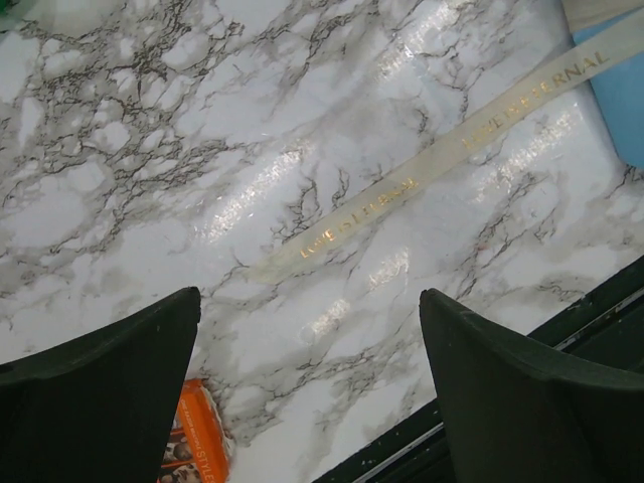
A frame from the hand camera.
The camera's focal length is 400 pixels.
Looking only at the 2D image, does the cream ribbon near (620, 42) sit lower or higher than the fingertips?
Higher.
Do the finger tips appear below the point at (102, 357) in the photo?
No.
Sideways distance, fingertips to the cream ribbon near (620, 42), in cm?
22.2 cm right.
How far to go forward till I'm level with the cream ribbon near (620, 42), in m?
Approximately 0.215 m.
